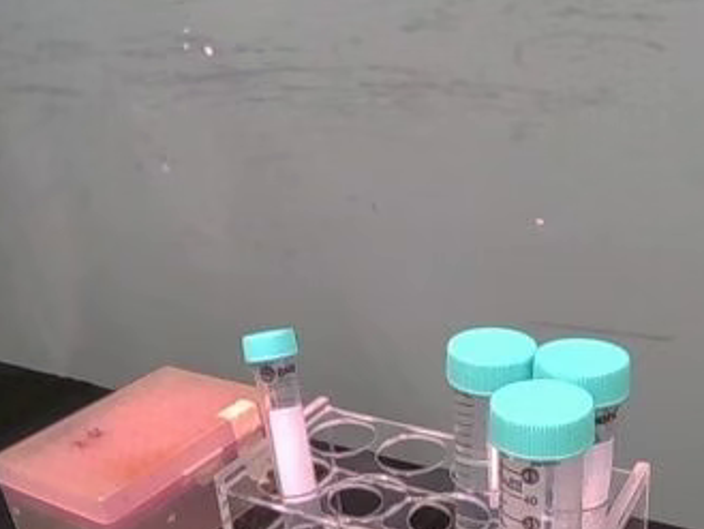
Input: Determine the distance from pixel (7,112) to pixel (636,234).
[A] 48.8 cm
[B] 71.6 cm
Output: [B] 71.6 cm
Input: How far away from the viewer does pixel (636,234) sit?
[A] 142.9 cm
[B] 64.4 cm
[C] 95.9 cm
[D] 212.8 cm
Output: [B] 64.4 cm
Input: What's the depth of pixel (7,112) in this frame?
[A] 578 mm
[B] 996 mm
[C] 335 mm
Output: [B] 996 mm
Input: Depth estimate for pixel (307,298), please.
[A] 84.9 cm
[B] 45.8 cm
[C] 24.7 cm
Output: [A] 84.9 cm
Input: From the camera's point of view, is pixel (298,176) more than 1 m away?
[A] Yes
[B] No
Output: [B] No
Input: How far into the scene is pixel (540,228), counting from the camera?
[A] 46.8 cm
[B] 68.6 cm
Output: [B] 68.6 cm
